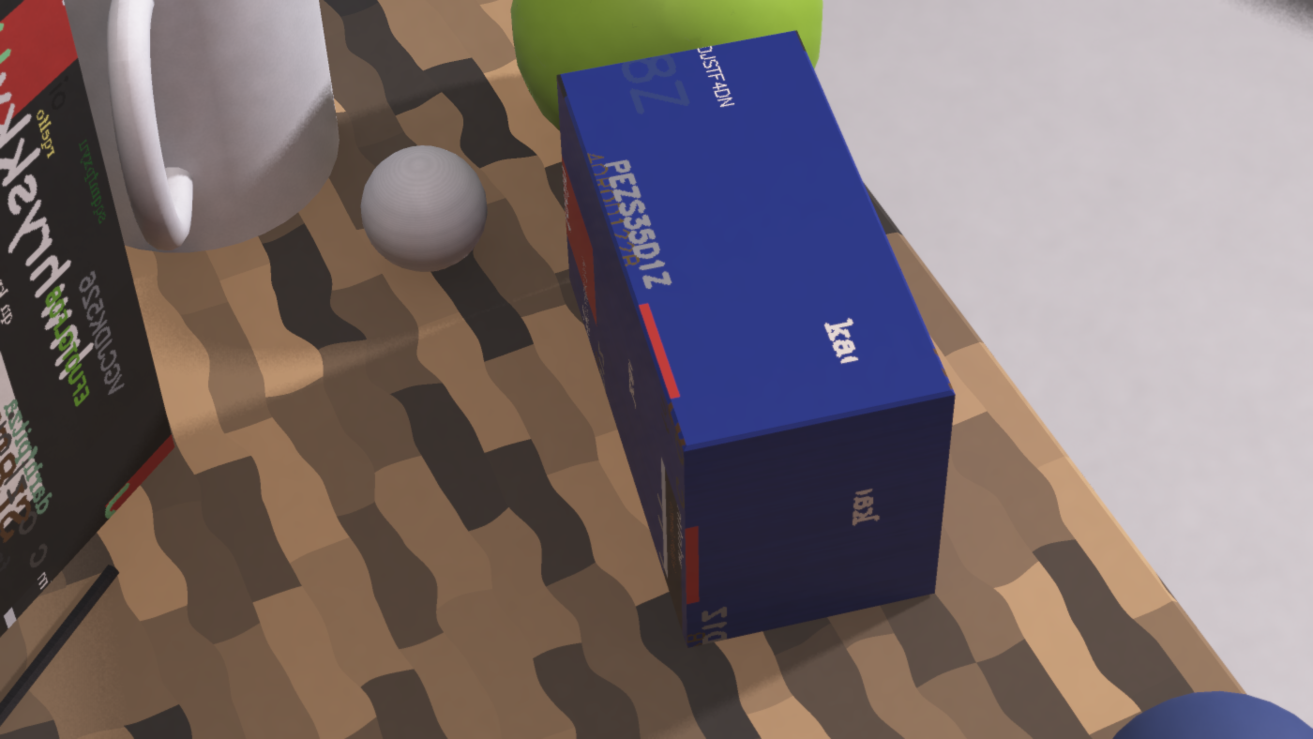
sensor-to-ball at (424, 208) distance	66.5 cm
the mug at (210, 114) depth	66.2 cm
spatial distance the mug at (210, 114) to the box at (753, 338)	17.0 cm
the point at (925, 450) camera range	57.5 cm
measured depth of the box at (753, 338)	57.3 cm
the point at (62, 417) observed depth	60.1 cm
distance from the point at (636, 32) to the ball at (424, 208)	7.0 cm
